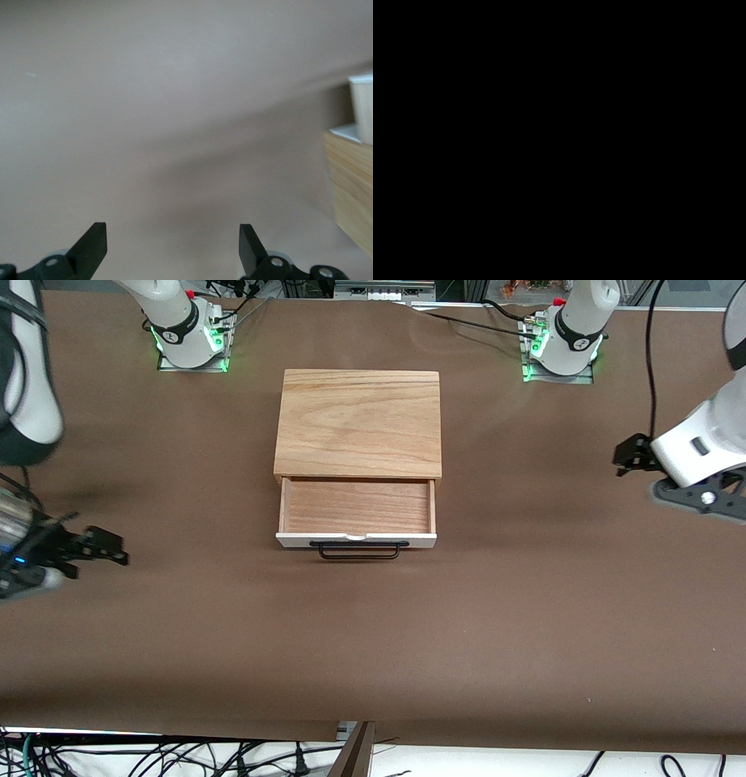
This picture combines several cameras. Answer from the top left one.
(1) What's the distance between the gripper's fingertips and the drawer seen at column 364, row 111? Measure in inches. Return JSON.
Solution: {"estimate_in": 17.2}
